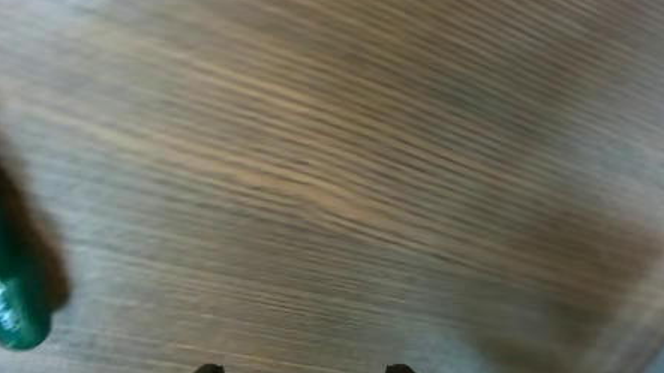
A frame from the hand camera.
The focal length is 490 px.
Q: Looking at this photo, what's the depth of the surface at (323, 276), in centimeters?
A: 16.7 centimeters
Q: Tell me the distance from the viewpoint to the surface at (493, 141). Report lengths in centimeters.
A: 15.9 centimeters
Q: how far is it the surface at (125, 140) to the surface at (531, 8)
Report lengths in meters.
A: 0.124 meters
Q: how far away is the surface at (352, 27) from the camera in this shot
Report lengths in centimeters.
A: 14.0 centimeters
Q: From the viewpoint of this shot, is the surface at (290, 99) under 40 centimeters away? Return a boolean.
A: true
